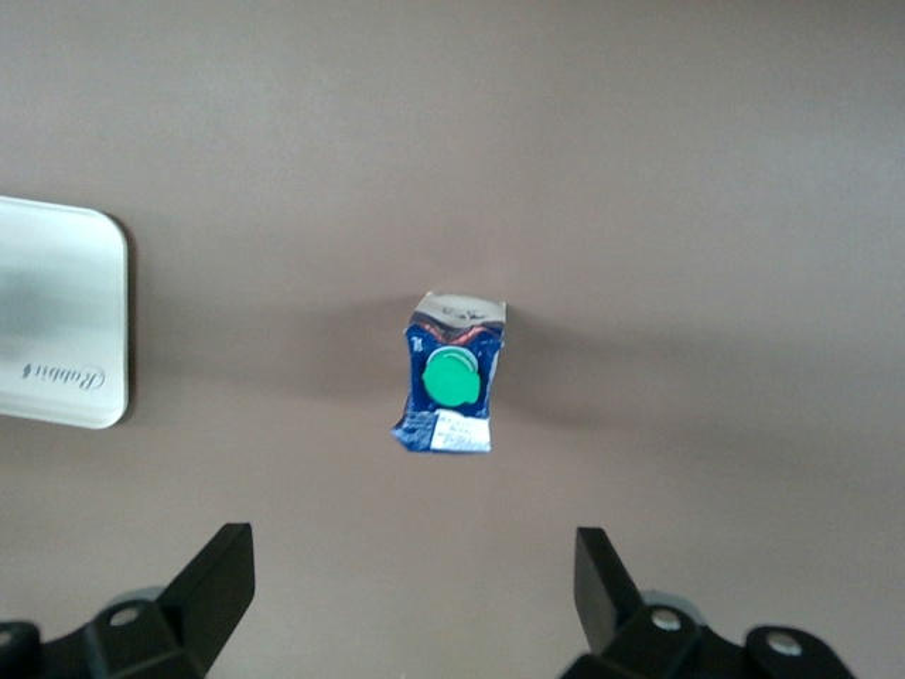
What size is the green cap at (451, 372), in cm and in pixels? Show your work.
True size ≈ 3.8 cm
Edges: (451, 347), (451, 406)
Size in pixels = 406 - 347 = 59 px
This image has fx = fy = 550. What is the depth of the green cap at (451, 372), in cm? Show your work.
Distance = focal length × true size / size in pixels = 550 × 3.8 / 59 = 35.4 cm
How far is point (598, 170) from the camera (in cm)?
48.2
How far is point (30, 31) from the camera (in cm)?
48.5
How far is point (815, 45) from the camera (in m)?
0.448
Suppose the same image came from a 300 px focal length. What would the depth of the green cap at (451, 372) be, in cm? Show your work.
Distance = focal length × true size / size in pixels = 300 × 3.8 / 59 = 19.3 cm
